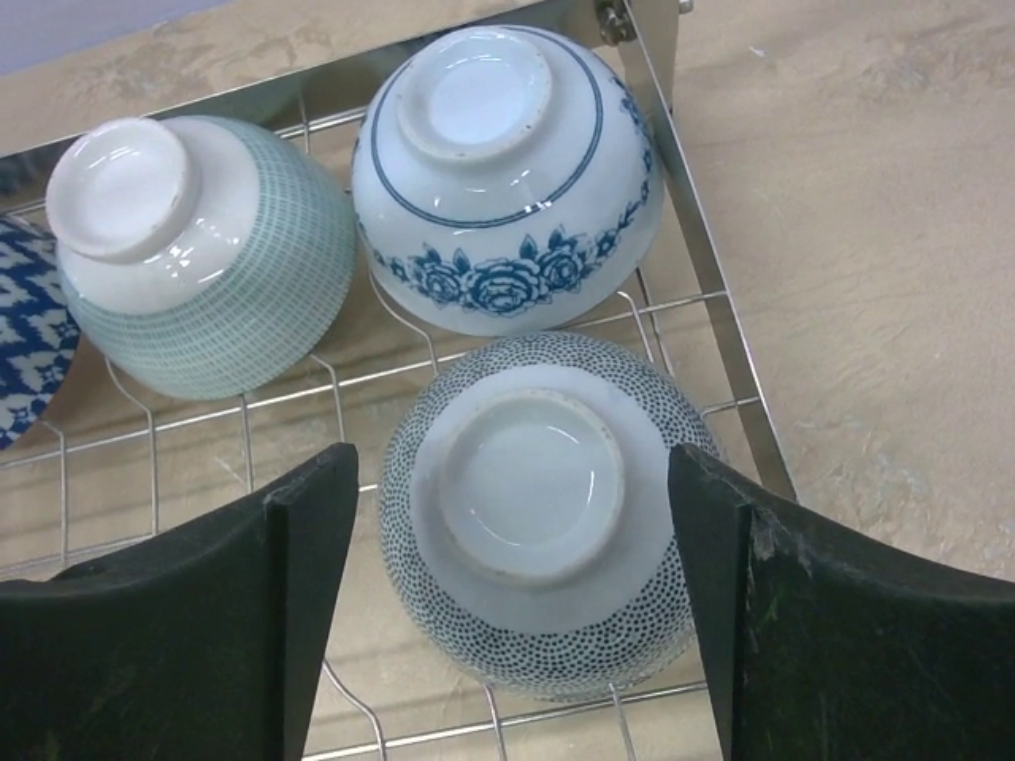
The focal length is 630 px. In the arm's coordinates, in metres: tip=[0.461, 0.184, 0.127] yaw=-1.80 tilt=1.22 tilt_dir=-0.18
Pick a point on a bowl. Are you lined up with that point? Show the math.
Bowl: at (509, 178)
Going straight down, the gripper lands at: (521, 465)
Offset right in the picture ~ -0.003 m
Offset up in the picture ~ 0.086 m
Picture right, in the arm's axes = (cos(yaw), sin(yaw)) = (cos(-1.80), sin(-1.80)) = (-0.227, -0.974)
Picture up, in the arm's axes = (-sin(yaw), cos(yaw)) = (0.974, -0.227)
Move = offset right * picture right + offset up * picture up = -0.003 * (-0.227, -0.974) + 0.086 * (0.974, -0.227) = (0.084, -0.017) m
Target = tip + move = (0.461, 0.184) + (0.084, -0.017) = (0.545, 0.167) m
Length of the move = sqrt(0.084**2 + (-0.017)**2) = 0.086 m
Lined up (within 0.02 m)? 0.086 >= 0.02, so no
